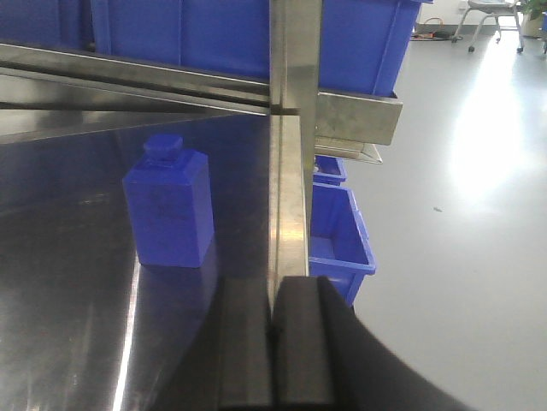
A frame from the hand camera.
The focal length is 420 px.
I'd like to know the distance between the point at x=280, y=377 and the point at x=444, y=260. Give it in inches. 55.6 inches
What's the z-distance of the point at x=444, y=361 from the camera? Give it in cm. 104.6 centimeters
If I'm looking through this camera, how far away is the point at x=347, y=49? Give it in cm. 61.6 centimeters
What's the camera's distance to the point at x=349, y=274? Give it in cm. 101.7 centimeters
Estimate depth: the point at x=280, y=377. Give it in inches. 3.1 inches
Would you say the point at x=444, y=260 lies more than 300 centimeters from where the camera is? no
